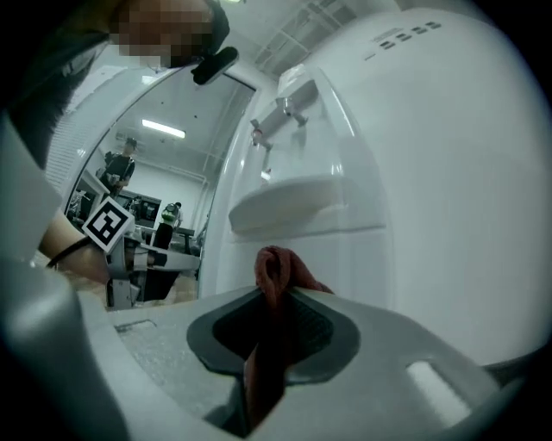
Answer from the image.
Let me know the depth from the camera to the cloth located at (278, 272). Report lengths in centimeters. 10.1 cm
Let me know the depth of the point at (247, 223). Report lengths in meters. 0.194 m
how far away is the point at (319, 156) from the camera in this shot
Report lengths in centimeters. 17.4 cm
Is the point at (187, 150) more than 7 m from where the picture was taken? No
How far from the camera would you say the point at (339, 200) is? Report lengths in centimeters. 11.0 cm
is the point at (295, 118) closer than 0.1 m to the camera No
